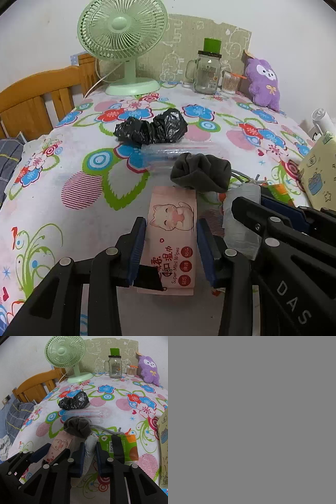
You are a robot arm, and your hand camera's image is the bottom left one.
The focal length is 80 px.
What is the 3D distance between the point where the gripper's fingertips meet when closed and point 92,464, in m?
0.040

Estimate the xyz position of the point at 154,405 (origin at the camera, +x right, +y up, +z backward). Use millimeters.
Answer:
(246, 56, -194)

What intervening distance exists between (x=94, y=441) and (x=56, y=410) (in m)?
0.213

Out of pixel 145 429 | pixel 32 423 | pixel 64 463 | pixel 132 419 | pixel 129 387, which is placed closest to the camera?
pixel 64 463

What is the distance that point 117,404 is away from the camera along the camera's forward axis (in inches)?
9.03

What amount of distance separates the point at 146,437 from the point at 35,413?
401 millimetres

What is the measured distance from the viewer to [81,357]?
31.1 centimetres

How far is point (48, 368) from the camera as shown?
546 mm

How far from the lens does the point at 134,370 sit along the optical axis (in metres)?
0.353

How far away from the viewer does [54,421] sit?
0.781 feet

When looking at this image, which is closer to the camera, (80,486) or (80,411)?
(80,486)

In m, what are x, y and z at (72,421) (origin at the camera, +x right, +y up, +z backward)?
(-0.020, -0.002, -0.142)

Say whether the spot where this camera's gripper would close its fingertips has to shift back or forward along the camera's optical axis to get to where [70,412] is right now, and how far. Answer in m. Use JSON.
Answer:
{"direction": "forward", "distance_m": 0.088}

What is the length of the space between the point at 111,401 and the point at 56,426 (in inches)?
7.46

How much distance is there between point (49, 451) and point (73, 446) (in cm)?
5.1

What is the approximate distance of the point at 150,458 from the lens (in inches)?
4.12

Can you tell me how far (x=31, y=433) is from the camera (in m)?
0.228

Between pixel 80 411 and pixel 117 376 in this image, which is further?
pixel 117 376

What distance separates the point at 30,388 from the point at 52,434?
85.9cm

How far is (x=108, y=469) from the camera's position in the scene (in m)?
0.065

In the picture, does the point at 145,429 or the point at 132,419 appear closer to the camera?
the point at 145,429

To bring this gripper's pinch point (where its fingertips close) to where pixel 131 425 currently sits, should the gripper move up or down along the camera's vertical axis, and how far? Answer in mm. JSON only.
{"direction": "up", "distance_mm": 31}

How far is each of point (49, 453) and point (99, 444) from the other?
0.100m

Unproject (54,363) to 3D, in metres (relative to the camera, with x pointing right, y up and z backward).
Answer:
(-0.161, 0.304, -0.327)

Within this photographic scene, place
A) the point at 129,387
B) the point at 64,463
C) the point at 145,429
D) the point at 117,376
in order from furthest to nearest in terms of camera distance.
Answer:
the point at 117,376 > the point at 129,387 > the point at 145,429 > the point at 64,463

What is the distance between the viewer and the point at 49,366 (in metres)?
0.535

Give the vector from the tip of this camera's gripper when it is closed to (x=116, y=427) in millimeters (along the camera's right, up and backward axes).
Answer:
(67, 26, -49)
